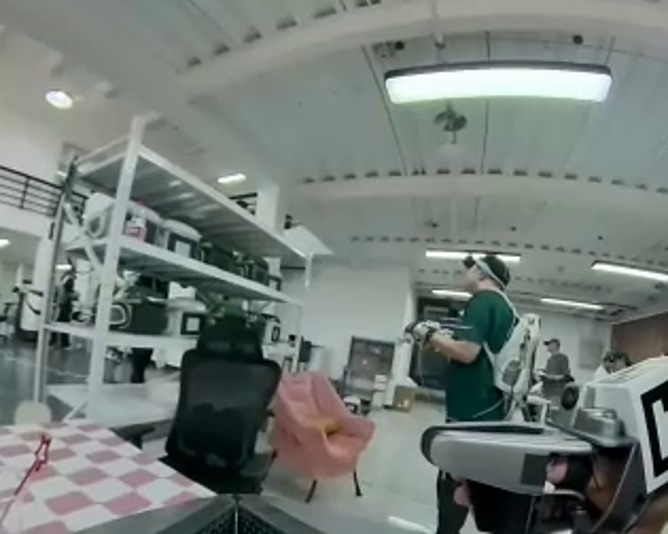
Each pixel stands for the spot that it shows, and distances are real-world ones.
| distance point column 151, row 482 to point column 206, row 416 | 2.9 feet |
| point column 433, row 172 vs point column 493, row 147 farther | Point column 433, row 172 |
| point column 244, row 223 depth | 7.0 feet |
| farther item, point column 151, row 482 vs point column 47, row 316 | Point column 47, row 316 |
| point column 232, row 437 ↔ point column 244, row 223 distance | 4.6 feet |
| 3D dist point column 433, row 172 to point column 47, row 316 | 11.3 feet |
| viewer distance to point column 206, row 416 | 4.3 feet |
